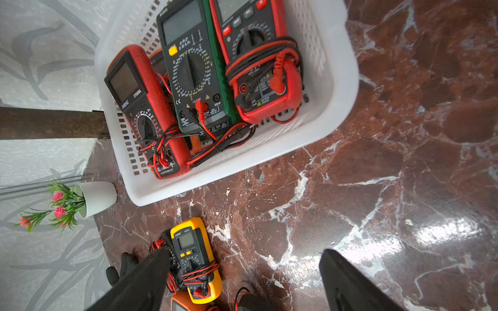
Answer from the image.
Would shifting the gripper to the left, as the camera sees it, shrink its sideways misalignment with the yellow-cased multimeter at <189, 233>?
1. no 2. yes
2
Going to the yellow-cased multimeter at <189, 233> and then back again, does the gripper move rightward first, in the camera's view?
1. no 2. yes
1
